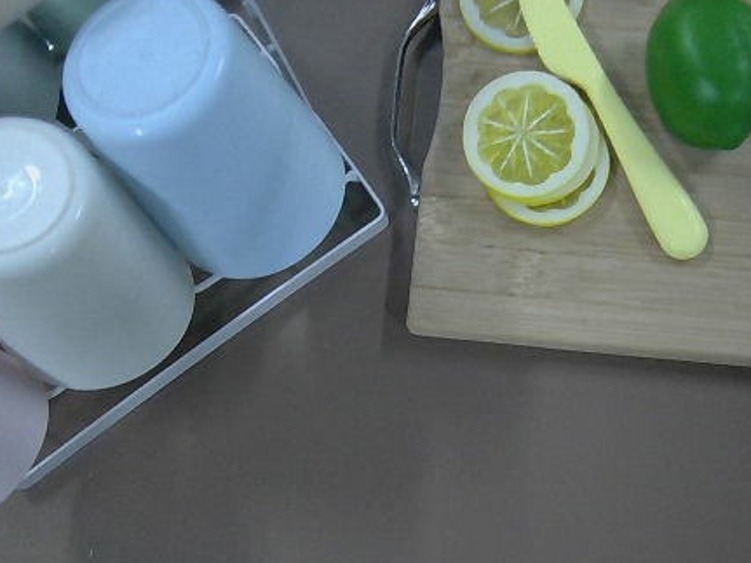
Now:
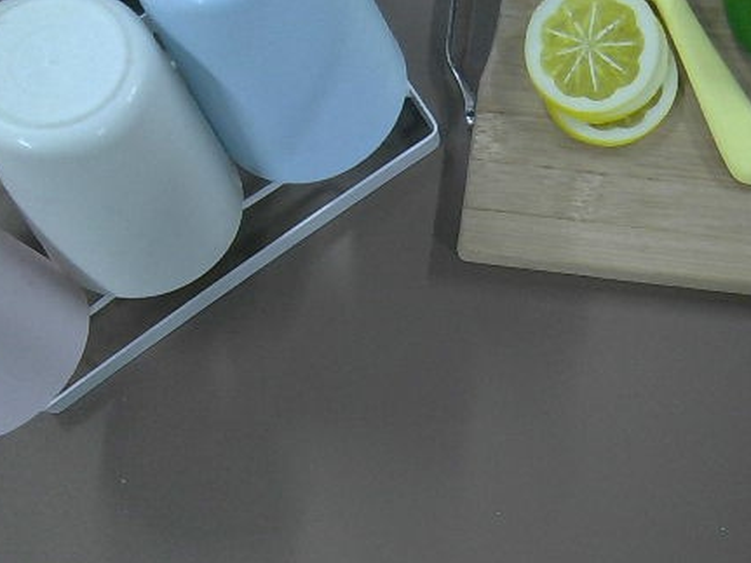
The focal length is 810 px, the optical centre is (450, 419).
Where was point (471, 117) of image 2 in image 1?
[416, 200]
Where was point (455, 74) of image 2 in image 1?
[400, 159]
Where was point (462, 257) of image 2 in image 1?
[412, 331]
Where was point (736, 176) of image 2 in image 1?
[668, 252]
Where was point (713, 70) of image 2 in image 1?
[642, 153]
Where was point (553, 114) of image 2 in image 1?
[492, 197]
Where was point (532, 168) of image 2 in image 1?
[475, 247]
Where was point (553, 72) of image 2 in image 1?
[490, 159]
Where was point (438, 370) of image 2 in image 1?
[391, 440]
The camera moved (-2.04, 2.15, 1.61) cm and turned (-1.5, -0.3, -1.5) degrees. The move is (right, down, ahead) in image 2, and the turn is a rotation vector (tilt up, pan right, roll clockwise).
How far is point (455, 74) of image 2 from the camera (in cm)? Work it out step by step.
In image 1: (400, 159)
Lens distortion: small
Without the rotation = (400, 159) rotated by (1.5, 0.3, 1.5) degrees = (411, 134)
Parallax in y = 134 - 74 = 60 px
Pixels from centre = 134 - 419 = -285 px
Depth = (focal length * move down - pixels from centre * move ahead) / parallax = (810 * 2.15 - (-285) * 1.61) / 60 = (1741.5 - (-458.85)) / 60 = 2200.35 / 60 = 36.7 cm
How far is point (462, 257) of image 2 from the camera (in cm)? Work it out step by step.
In image 1: (412, 331)
Lens distortion: small
Without the rotation = (412, 331) rotated by (1.5, 0.3, 1.5) degrees = (419, 309)
Parallax in y = 309 - 257 = 52 px
Pixels from centre = 309 - 419 = -110 px
Depth = (focal length * move down - pixels from centre * move ahead) / parallax = (810 * 2.15 - (-110) * 1.61) / 52 = (1741.5 - (-177.1)) / 52 = 1918.6 / 52 = 36.9 cm
